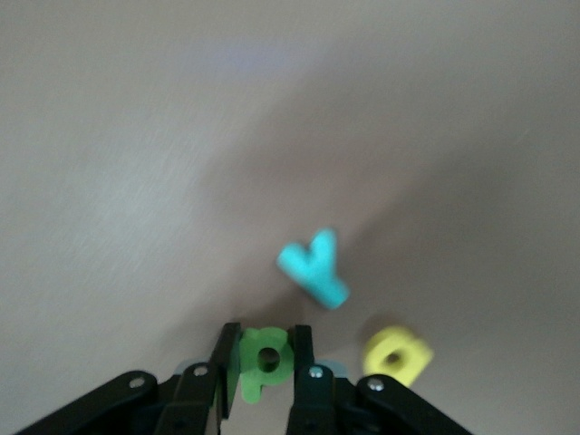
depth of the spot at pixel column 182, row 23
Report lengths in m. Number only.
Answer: 0.143
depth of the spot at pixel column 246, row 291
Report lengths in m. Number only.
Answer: 0.160
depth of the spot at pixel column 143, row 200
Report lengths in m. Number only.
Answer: 0.153
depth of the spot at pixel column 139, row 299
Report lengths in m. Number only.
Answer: 0.160
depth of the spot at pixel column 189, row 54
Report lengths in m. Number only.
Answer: 0.144
